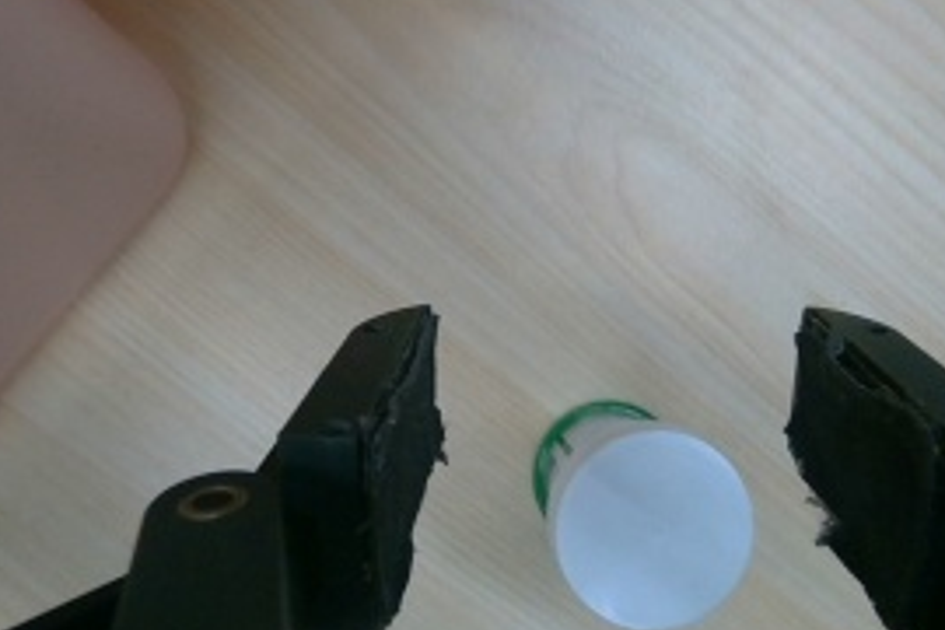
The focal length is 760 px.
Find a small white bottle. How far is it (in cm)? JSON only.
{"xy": [649, 523], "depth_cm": 14.8}
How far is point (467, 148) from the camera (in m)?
0.198
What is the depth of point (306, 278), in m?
0.194
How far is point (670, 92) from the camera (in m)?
0.203
